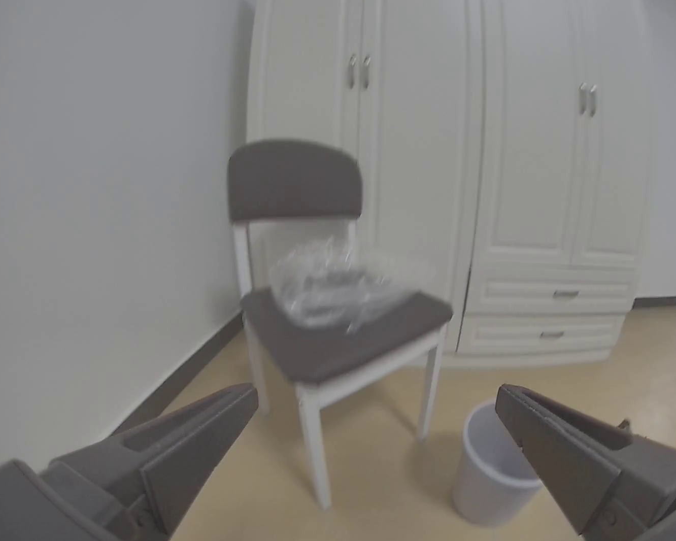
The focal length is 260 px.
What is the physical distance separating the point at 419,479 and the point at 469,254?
695mm

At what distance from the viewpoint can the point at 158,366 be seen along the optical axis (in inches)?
31.01

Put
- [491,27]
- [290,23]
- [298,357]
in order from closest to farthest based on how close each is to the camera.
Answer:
[298,357], [491,27], [290,23]

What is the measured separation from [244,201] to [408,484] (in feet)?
2.63

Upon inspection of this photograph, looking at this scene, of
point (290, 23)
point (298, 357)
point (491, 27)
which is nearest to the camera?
point (298, 357)

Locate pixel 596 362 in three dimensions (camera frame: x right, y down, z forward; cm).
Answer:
(115.1, 43.9, 81.3)

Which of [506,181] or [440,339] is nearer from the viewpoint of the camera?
[440,339]

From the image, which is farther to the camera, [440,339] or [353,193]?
[353,193]

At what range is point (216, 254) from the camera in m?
1.11

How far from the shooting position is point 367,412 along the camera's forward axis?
792 millimetres

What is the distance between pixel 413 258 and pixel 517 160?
479 mm

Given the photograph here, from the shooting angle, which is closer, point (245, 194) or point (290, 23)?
point (245, 194)

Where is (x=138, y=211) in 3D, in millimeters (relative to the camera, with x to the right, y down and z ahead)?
(-610, -171, 695)

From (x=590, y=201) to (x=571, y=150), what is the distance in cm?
19.6

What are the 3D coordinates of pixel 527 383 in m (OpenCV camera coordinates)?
(0.713, 0.448, 0.807)

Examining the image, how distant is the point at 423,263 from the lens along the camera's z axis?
2.809ft

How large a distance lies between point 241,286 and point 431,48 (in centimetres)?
89.7

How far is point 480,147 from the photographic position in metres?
0.70

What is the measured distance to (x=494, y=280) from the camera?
0.81 metres

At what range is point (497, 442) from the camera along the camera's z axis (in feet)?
1.68

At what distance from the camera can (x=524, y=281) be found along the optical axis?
78.3cm

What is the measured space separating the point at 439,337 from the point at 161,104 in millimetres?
1057

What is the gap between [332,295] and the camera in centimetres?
45.8
